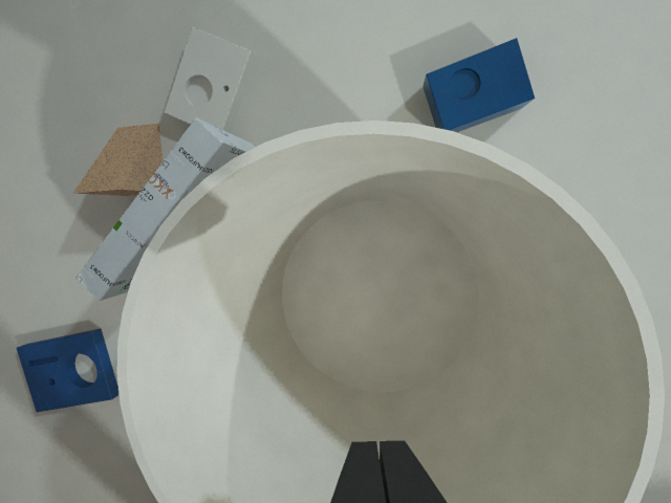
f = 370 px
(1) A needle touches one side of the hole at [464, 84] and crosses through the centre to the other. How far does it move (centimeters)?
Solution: Approx. 2.2 centimetres.
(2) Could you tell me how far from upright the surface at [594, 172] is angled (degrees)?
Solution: Approx. 90°.
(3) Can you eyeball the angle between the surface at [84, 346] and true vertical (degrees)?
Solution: Approx. 90°.
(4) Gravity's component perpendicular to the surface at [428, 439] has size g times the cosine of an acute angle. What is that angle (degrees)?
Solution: Approx. 81°.
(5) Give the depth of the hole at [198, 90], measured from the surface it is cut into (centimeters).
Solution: Approx. 0.7 centimetres.
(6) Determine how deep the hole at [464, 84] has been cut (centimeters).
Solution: Approx. 0.3 centimetres.
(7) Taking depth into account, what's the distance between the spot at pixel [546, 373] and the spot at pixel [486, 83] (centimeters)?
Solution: Approx. 20.2 centimetres.
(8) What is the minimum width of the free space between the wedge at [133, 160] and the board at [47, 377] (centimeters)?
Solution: Approx. 13.8 centimetres.
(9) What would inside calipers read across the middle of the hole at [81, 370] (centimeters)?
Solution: Approx. 3.6 centimetres.
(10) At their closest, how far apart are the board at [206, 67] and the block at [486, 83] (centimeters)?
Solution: Approx. 14.4 centimetres.
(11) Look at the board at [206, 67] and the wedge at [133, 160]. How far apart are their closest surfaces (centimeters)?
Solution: Approx. 1.6 centimetres.
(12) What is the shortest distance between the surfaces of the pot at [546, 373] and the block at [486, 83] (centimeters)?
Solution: Approx. 4.9 centimetres.
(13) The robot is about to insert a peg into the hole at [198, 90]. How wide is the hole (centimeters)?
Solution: Approx. 2.6 centimetres.
